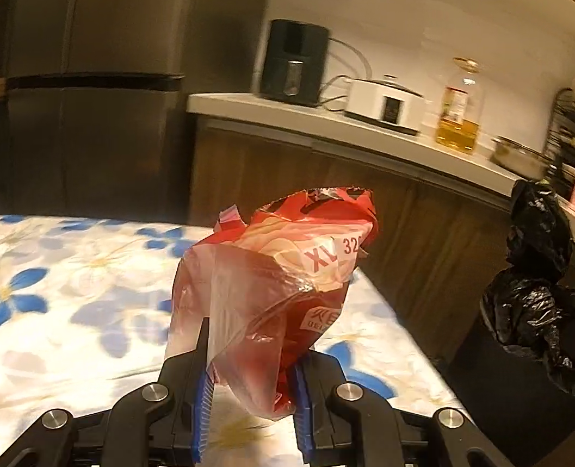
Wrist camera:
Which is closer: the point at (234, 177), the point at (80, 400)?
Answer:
the point at (80, 400)
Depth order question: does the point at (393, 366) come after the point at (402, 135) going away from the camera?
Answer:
no
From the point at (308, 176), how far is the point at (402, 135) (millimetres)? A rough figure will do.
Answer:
approximately 322 mm
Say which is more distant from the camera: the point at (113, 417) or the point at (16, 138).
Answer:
the point at (16, 138)
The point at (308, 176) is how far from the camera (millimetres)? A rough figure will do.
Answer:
approximately 868 mm
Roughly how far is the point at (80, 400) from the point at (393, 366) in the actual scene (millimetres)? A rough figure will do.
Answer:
approximately 280 mm
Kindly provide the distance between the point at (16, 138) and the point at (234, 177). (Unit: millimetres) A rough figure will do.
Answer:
approximately 793 mm
